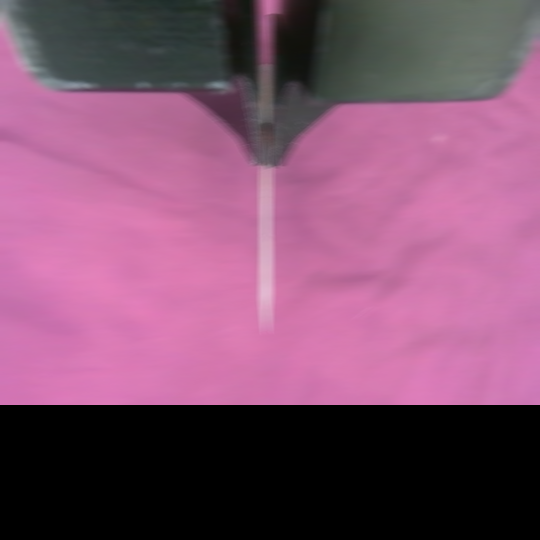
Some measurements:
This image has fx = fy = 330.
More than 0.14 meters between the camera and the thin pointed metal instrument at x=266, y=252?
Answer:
yes
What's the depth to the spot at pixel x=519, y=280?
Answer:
0.190 meters
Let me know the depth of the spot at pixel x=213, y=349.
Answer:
0.182 meters
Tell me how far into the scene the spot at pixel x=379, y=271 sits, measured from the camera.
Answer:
0.189 meters
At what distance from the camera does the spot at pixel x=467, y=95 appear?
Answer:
0.034 meters
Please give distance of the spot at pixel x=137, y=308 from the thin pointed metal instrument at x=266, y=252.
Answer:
0.078 meters
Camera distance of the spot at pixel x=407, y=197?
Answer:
0.194 meters
